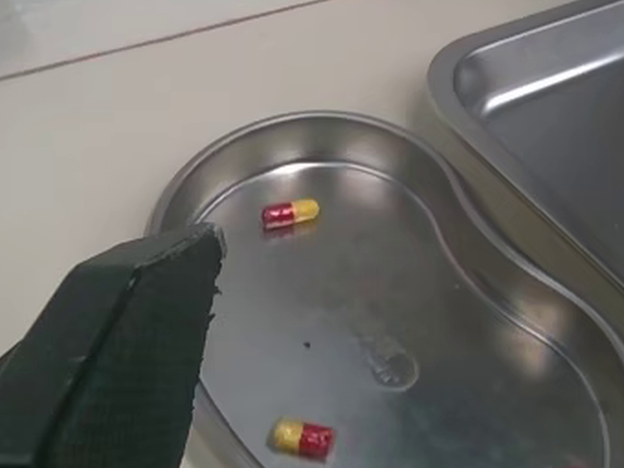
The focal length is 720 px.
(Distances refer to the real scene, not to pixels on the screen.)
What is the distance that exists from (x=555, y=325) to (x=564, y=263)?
2.9 centimetres

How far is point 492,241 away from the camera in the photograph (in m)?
0.238

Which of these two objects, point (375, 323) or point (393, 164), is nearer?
point (375, 323)

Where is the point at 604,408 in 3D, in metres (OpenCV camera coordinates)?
(0.086, 0.052, 0.207)

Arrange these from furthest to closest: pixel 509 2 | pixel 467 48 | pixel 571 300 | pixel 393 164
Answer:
pixel 509 2
pixel 467 48
pixel 393 164
pixel 571 300

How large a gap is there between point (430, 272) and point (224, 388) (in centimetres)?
7.9

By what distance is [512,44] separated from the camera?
315 millimetres

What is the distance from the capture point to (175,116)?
300 mm

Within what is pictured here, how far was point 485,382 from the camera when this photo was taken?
22.0 centimetres

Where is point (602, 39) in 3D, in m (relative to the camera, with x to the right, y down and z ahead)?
(0.145, -0.097, 0.341)

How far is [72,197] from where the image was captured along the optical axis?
10.56 inches

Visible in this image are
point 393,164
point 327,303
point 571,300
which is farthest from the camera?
point 393,164

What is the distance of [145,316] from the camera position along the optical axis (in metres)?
0.080

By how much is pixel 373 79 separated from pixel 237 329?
5.49 inches

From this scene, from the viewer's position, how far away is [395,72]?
325 millimetres

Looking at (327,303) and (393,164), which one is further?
(393,164)

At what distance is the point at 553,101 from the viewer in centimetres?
31.8

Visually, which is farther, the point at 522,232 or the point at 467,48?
the point at 467,48

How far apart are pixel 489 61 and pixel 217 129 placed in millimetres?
122

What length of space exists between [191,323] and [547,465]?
0.145 meters

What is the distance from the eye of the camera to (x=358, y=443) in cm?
20.8

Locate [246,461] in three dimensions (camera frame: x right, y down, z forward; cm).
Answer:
(-1.5, 5.7, 18.7)

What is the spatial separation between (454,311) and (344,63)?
14.1 centimetres
